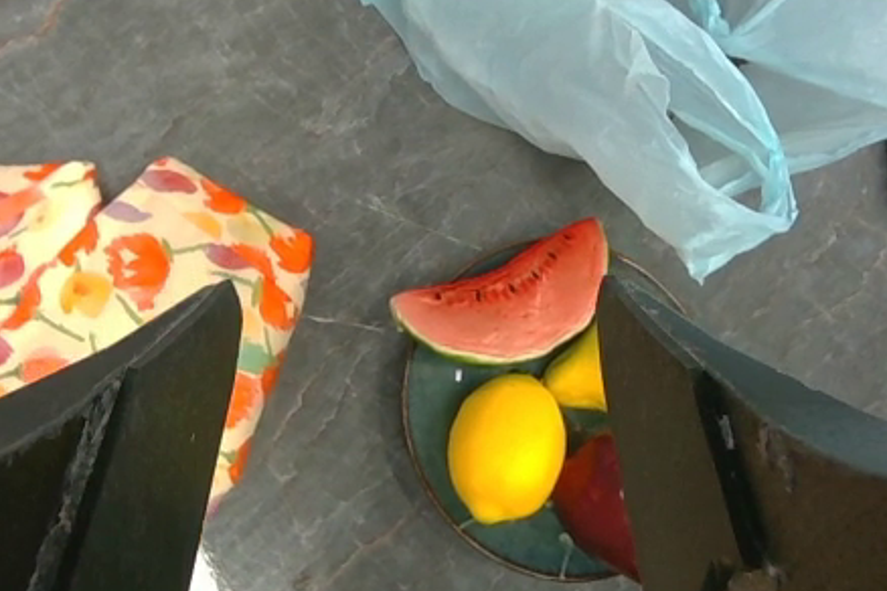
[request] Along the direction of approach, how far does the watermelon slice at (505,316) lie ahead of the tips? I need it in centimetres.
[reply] 17.5cm
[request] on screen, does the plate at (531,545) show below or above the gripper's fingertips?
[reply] below
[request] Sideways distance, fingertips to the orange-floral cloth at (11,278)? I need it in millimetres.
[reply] left: 243mm
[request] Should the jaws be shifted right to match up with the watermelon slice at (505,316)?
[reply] yes
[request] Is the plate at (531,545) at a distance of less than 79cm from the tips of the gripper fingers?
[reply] yes
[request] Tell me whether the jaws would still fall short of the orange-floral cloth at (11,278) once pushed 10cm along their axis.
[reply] yes
